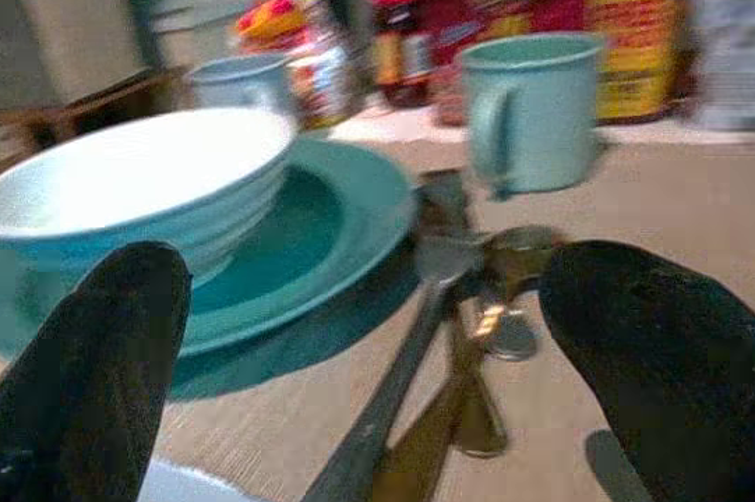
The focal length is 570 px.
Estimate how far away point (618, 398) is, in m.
0.08
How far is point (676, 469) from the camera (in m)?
0.07
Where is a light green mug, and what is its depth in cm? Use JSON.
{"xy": [531, 84], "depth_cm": 29.4}
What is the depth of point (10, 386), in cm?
6.2
